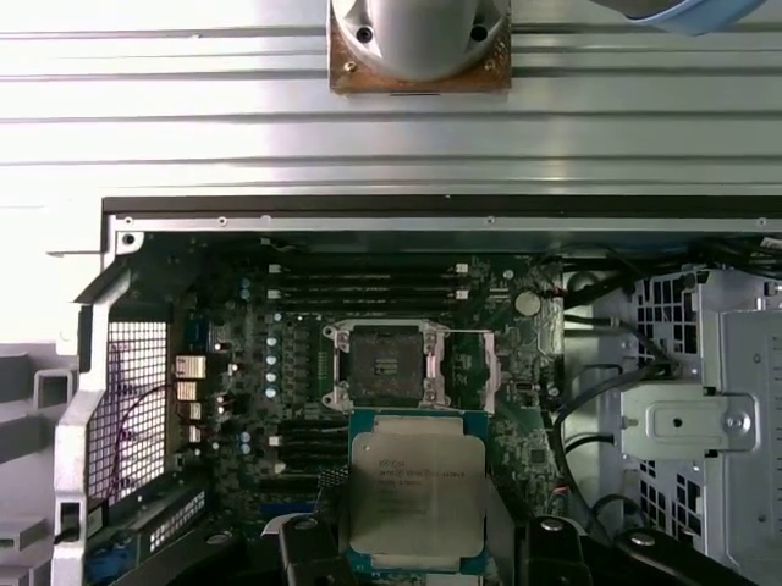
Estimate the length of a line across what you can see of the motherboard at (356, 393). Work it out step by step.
True size ≈ 29.6 cm
Edges: (177, 393), (557, 393)
Apparent size = 557 - 177 = 380 px
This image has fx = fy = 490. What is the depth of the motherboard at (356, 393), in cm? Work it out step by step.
Depth = focal length · true size / apparent size = 490 · 29.6 / 380 = 38.2 cm
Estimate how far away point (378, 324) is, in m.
0.393
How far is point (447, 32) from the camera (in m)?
0.361
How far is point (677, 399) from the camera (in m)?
0.306
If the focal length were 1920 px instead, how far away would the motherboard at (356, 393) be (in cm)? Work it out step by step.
Depth = focal length · true size / apparent size = 1920 · 29.6 / 380 = 149.6 cm
